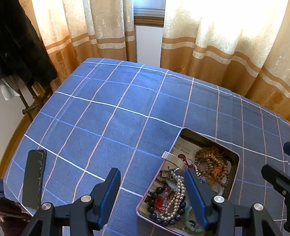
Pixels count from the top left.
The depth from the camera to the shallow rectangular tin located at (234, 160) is 26.5 centimeters.
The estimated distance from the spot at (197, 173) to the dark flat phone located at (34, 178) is 39.3 centimeters.
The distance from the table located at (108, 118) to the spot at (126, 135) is 7.1 centimeters.
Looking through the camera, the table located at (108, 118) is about 36.2 centimeters away.
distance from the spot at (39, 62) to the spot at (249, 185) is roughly 124.3 centimeters
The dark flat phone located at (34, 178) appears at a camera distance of 25.8 centimeters.
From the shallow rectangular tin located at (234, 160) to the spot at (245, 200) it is 10.8 centimeters.
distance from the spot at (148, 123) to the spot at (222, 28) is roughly 58.4 centimeters
